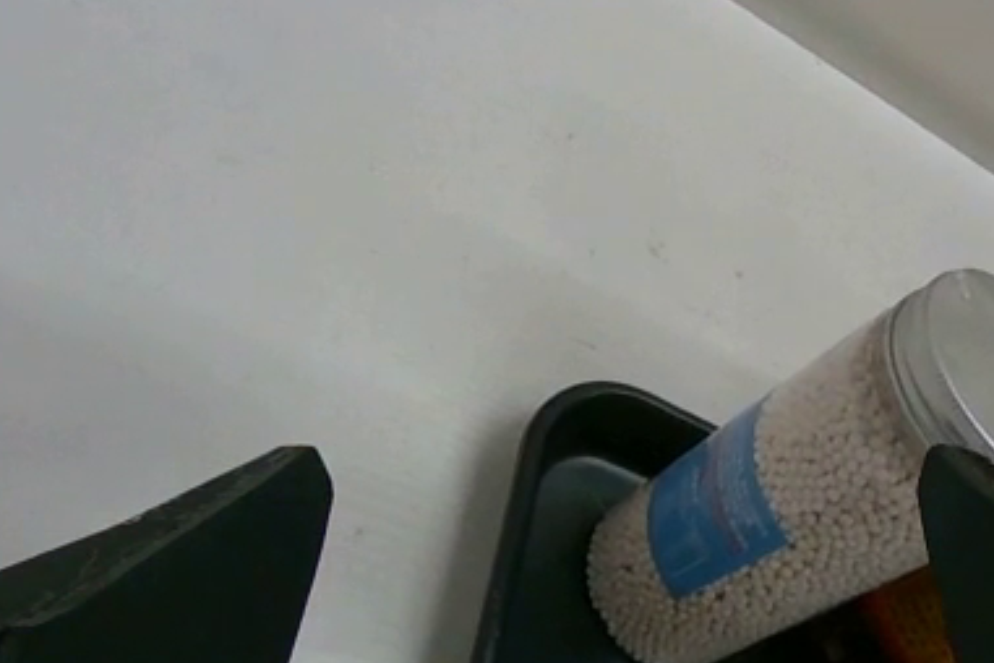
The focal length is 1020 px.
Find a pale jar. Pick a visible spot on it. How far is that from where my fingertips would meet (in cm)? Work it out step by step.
Where the fingertips would meet: pixel (618, 470), depth ≈ 14.9 cm
Pale jar: pixel (802, 486), depth ≈ 24.8 cm
Forward = object depth - fingertip depth = 24.8 - 14.9 = 9.9 cm
Right of the fingertips ≈ 4.1 cm
Down from the fingertips ≈ 1.5 cm
Straight-line distance = √(forward² + right² + down²) = √(9.9² + 4.1² + 1.5²) = 10.8 cm
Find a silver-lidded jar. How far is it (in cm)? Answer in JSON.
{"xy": [849, 434], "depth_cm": 23.5}
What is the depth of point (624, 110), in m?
0.45
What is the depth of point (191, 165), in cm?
31.3
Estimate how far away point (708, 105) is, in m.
0.49
